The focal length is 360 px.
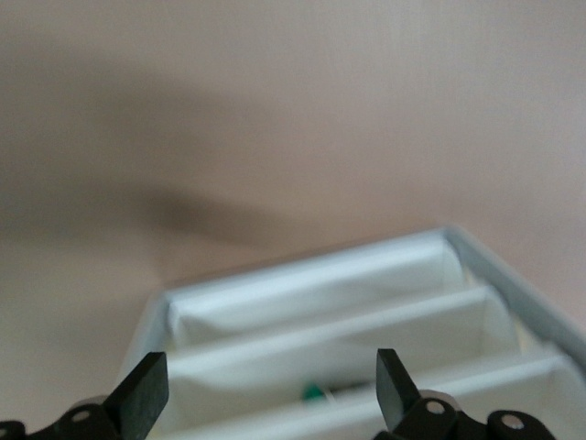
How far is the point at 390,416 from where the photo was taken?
0.407ft

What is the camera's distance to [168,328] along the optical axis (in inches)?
11.87

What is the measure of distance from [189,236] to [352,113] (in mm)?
172

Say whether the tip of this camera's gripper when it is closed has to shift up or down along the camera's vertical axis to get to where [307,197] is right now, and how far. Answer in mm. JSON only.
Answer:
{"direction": "up", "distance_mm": 85}

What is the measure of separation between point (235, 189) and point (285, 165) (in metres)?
0.046

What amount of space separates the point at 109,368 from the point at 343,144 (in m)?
0.332

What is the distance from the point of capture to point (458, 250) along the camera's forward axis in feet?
0.998

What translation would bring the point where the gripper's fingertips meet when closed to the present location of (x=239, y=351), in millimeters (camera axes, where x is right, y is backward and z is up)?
(-31, -96, -32)

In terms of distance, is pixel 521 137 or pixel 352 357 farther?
pixel 521 137

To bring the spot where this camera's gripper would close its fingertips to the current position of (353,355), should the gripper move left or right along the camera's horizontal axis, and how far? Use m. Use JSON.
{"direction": "right", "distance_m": 0.055}

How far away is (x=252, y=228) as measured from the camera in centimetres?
31.5

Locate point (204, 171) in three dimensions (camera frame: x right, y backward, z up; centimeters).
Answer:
(-7.4, -28.6, 4.2)

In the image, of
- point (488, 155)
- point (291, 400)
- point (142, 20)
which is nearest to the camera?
point (142, 20)

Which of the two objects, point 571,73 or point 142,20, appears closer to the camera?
point 142,20

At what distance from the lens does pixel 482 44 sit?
264 millimetres

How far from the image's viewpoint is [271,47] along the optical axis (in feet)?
0.819

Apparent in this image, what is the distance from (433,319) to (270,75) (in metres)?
0.218

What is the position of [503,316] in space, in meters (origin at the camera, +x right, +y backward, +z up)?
(0.146, -0.248, -0.065)

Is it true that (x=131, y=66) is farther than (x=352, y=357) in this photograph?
No

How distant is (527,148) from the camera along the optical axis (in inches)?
12.13

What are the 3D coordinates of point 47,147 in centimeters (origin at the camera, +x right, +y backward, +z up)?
(-18.6, -26.4, 5.8)

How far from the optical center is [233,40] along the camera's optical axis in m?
0.245

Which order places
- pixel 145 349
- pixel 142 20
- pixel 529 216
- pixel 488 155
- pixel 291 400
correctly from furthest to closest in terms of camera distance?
pixel 529 216
pixel 488 155
pixel 291 400
pixel 145 349
pixel 142 20

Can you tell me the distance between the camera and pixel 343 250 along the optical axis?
1.071 feet

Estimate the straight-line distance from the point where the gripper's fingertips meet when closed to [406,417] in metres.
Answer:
0.077

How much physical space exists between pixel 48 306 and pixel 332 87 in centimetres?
32.2
